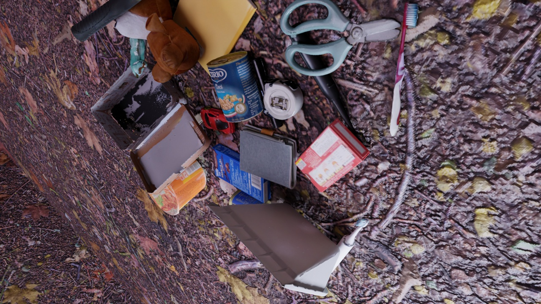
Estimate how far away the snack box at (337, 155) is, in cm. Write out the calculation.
Endpoints: (308, 178), (355, 135)
True size ~ 10.7 cm
Apparent size = sqrt((355 - 308)**2 + (178 - 135)**2) = 64 px
Focal length ~ 390 px
Depth = focal length * true size / apparent size = 390 * 10.7 / 64 = 65.2 cm
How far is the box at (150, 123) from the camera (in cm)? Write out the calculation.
Endpoints: (123, 72), (189, 166)
True size ~ 25.6 cm
Apparent size = sqrt((189 - 123)**2 + (166 - 72)**2) = 115 px
Depth = focal length * true size / apparent size = 390 * 25.6 / 115 = 86.8 cm
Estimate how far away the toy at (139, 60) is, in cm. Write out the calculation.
Endpoints: (137, 38), (138, 77)
True size ~ 8.1 cm
Apparent size = sqrt((138 - 137)**2 + (77 - 38)**2) = 39 px
Depth = focal length * true size / apparent size = 390 * 8.1 / 39 = 81.0 cm
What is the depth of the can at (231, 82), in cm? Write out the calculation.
Endpoints: (226, 54), (248, 119)
True size ~ 12.5 cm
Apparent size = sqrt((248 - 226)**2 + (119 - 54)**2) = 69 px
Depth = focal length * true size / apparent size = 390 * 12.5 / 69 = 70.7 cm
